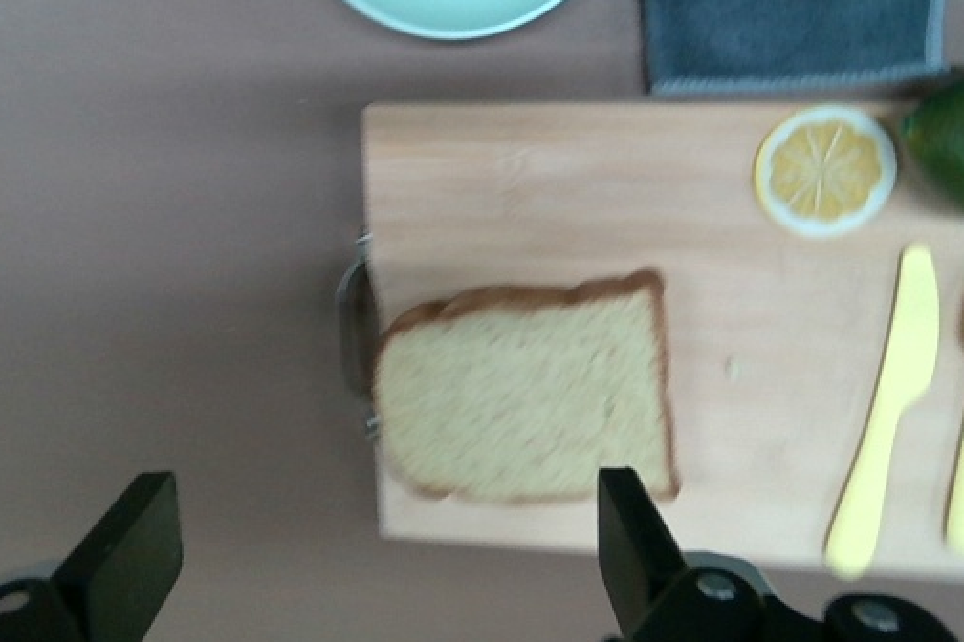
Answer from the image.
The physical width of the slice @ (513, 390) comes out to 14 cm.
